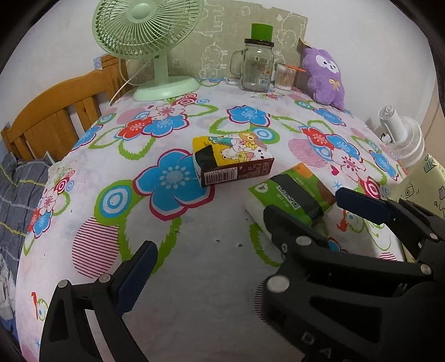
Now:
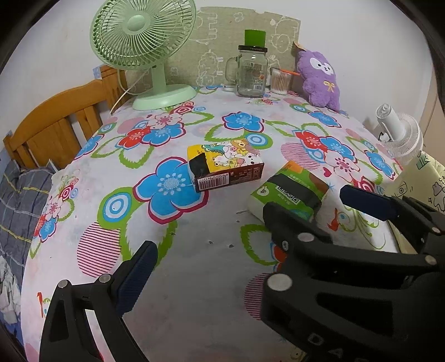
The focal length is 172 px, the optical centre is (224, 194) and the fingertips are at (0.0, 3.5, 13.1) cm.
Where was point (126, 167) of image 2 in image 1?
[126, 158]
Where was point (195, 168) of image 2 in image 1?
[202, 161]
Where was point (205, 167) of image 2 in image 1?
[212, 160]
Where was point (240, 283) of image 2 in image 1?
[250, 285]
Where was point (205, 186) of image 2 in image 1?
[212, 180]
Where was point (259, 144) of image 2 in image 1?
[266, 139]
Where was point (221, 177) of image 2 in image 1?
[229, 171]
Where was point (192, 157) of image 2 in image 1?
[198, 149]
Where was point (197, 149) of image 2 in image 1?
[203, 140]
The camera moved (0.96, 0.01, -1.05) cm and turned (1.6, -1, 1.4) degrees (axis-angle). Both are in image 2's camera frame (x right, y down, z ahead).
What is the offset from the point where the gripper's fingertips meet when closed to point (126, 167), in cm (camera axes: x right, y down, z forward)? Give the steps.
In image 1: (126, 158)
Lens distortion: too large to triangulate
Depth ≈ 20.0 cm
Right of the camera ≈ -13.0 cm
Down from the camera ≈ -3.7 cm
Offset = (right, down, depth) - fingertips = (-13.0, -3.7, 20.0) - (0.0, 3.5, 13.1) = (-13.0, -7.2, 6.9) cm
If I closed now, would that point be between the fingertips? no
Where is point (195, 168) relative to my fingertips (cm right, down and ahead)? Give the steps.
In image 1: (202, 161)
Lens distortion: small
Corrected for the turn = (202, 161) rotated by (-1.6, 1, -1.4) degrees = (204, 167)
Parallax in x = 204 - 195 = 9 px, too small to triangulate
Depth ≈ 16.3 cm
Right of the camera = (x - centre x) · depth / focal length = (195 - 224) · 16.3 / 172 = -2.7 cm
Down from the camera = (y - centre y) · depth / focal length = (168 - 194) · 16.3 / 172 = -2.5 cm
Offset = (right, down, depth) - fingertips = (-2.7, -2.5, 16.3) - (0.0, 3.5, 13.1) = (-2.7, -6.0, 3.2) cm
If I closed now, would that point be between the fingertips? no
